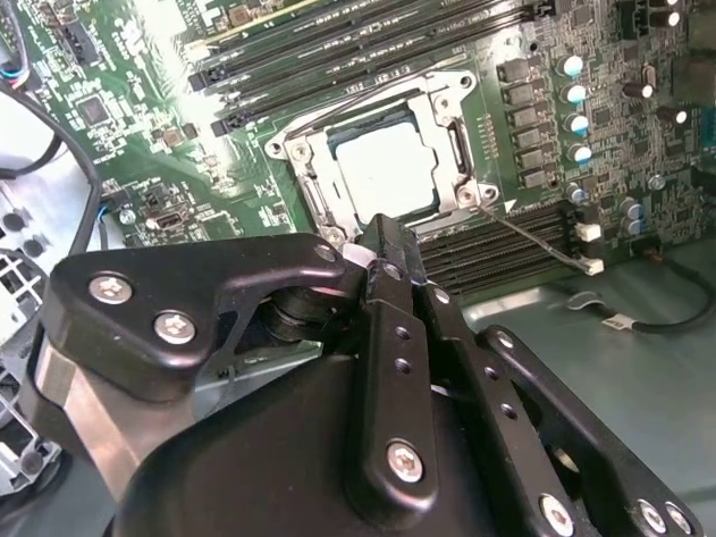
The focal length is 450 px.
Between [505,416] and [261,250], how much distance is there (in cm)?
6.0

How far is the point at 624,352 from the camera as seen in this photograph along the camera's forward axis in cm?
20.4

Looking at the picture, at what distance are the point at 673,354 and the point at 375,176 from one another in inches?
6.11

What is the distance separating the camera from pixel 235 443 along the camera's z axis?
0.062 m

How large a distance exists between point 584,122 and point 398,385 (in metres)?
0.185

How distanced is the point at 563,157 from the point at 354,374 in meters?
0.189

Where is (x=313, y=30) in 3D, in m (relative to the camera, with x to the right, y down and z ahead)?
(-0.019, -0.104, 0.193)

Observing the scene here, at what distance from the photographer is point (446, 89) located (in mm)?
206

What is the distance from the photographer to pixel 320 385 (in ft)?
0.259

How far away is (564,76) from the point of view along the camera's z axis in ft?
0.674

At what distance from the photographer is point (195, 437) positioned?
0.061 m

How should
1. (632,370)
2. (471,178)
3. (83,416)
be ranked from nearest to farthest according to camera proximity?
(83,416), (632,370), (471,178)

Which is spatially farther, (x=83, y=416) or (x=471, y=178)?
(x=471, y=178)

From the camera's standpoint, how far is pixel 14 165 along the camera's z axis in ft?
0.768

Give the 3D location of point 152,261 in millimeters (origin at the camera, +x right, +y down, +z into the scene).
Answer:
(-37, -1, 80)

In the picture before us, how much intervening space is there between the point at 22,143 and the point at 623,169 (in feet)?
1.022

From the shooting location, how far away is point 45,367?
0.071 meters

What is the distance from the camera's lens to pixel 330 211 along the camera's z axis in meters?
0.231

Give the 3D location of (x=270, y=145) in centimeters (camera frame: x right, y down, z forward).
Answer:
(-4.3, -6.1, 22.1)

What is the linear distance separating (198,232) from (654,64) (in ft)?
0.781

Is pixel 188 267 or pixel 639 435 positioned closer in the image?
pixel 188 267

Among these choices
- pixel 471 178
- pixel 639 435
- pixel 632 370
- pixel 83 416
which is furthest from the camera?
pixel 471 178

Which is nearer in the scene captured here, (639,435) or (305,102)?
(639,435)
